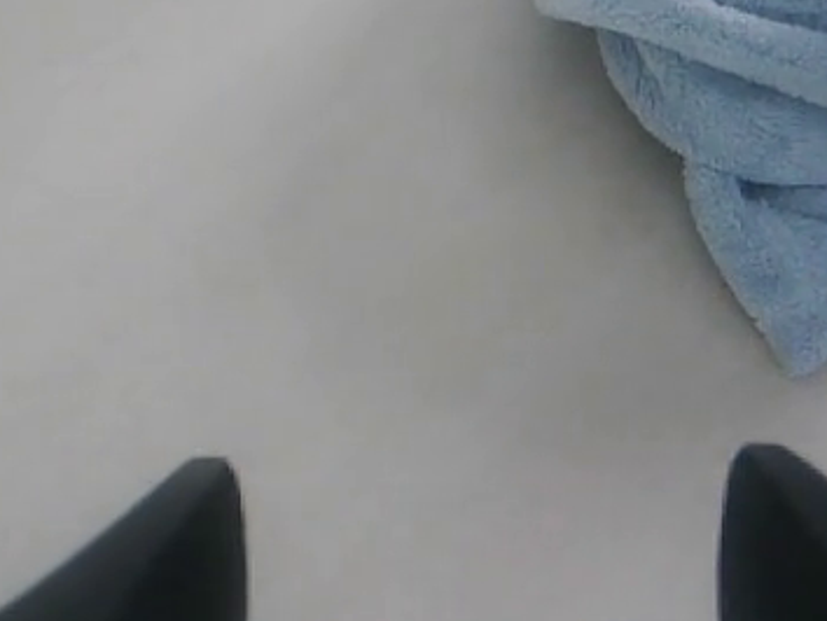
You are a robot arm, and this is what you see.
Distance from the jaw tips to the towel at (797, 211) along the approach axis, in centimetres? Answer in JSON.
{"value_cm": 23.7}
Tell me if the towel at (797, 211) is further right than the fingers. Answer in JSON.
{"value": true}
